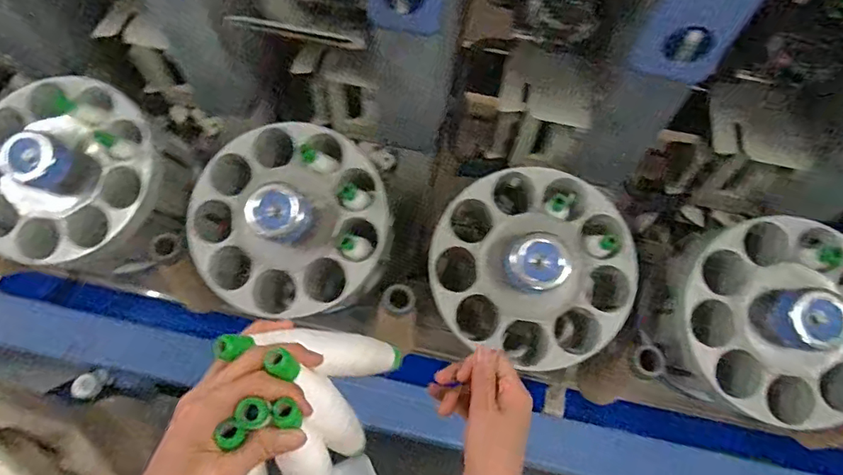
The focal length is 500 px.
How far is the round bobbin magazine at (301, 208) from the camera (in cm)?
62.6
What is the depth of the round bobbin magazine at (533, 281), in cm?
59.9
